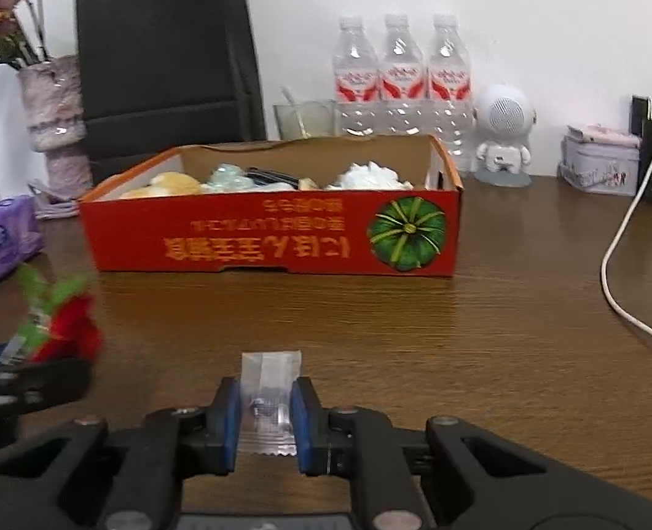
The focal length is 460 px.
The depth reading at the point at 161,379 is 25.2 cm.
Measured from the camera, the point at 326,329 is 29.4 cm away.
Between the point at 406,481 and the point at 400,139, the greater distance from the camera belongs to the point at 400,139.
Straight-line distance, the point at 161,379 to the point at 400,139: 39.3 cm.
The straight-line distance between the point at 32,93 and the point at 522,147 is 73.3 cm.
